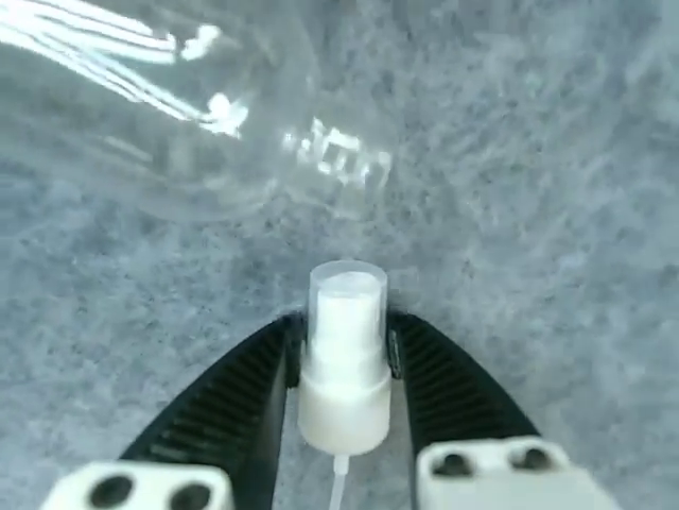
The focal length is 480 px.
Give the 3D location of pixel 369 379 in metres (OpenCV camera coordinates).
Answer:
(0.007, 0.029, 0.113)

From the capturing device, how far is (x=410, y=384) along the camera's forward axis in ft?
0.322

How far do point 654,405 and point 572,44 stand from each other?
0.096m

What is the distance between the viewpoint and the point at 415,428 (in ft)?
0.283

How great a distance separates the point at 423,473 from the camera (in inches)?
2.94

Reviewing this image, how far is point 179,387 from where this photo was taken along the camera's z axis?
0.431 feet

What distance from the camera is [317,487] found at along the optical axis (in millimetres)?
145

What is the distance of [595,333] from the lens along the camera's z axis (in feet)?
0.392

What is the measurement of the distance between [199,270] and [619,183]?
9.7 centimetres

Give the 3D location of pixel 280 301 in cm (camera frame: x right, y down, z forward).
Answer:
(-1.5, 1.1, 11.9)

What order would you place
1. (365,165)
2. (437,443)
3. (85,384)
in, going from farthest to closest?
(85,384), (365,165), (437,443)

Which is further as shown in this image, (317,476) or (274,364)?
(317,476)

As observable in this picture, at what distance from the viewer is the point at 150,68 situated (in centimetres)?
9.7

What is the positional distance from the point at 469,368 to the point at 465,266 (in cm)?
2.4

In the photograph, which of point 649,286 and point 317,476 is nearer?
point 649,286

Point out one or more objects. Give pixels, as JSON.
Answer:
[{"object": "clear bottle", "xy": [212, 128]}]

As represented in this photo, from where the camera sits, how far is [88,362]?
12.9 centimetres
